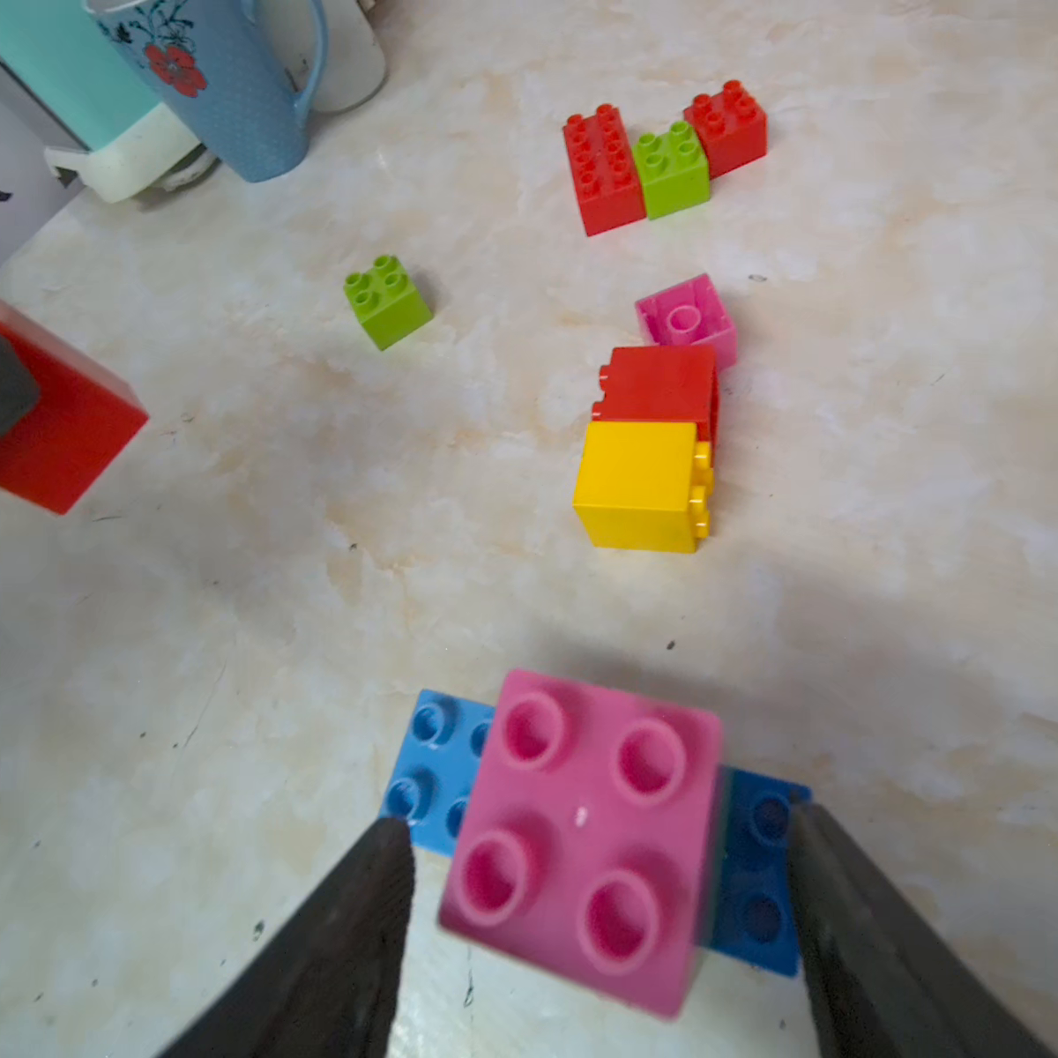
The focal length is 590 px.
If a divider were set up midway between the yellow brick at (642, 487) and the green brick at (389, 306), which compartment would the yellow brick at (642, 487) end up in, from the camera's view: left or right? Answer: right
Shifting the green brick at (389, 306) which way, left or right in the camera view, would widen the horizontal gap between it and the yellow brick at (642, 487)? Answer: left
Scanning the photo from top to bottom, do you reach the green brick at (389, 306) before the yellow brick at (642, 487)? Answer: yes
